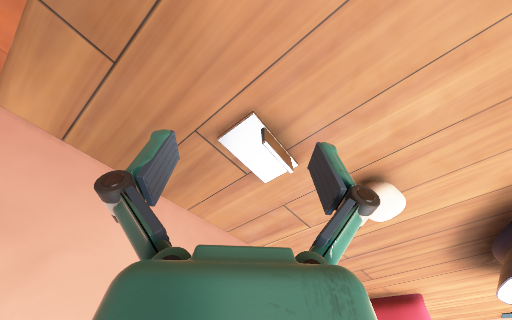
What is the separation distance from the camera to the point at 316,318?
45 millimetres

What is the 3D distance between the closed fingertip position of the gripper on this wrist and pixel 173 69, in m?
0.108

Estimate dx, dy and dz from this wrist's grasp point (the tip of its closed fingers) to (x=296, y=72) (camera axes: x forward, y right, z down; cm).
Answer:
(3.9, 4.5, -7.4)

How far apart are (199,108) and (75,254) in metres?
1.138

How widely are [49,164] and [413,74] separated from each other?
4.708 ft

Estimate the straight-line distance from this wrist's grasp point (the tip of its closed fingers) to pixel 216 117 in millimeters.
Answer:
85

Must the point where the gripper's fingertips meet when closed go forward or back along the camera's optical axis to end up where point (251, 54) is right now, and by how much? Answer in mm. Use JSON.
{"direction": "forward", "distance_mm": 29}

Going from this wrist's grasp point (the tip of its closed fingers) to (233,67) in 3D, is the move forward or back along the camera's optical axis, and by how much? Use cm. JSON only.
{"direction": "forward", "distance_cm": 3.5}

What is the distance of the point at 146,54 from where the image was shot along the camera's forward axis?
0.537 ft

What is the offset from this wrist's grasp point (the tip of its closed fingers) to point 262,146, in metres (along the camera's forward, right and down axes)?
(0.085, 0.015, -0.008)

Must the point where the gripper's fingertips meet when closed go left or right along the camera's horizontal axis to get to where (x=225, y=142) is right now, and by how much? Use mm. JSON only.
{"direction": "left", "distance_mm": 28}

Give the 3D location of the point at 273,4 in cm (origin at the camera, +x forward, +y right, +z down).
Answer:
(14.3, 1.3, -11.9)

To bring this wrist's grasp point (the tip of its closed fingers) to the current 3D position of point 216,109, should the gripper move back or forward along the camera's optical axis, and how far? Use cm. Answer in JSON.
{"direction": "forward", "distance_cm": 6.1}

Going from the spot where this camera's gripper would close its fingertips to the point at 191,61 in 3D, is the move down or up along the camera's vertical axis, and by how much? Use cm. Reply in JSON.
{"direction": "up", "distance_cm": 8.0}

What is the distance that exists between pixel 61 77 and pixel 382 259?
24.96 inches

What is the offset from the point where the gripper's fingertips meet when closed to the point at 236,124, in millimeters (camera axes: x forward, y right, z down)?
(67, -14, -31)

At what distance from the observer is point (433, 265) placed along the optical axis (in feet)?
1.553

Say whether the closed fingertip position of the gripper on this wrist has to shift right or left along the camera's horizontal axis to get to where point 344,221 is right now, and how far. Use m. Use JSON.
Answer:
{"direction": "right", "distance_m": 0.046}

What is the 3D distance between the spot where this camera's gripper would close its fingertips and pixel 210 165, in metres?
0.124

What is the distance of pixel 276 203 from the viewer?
30.2cm
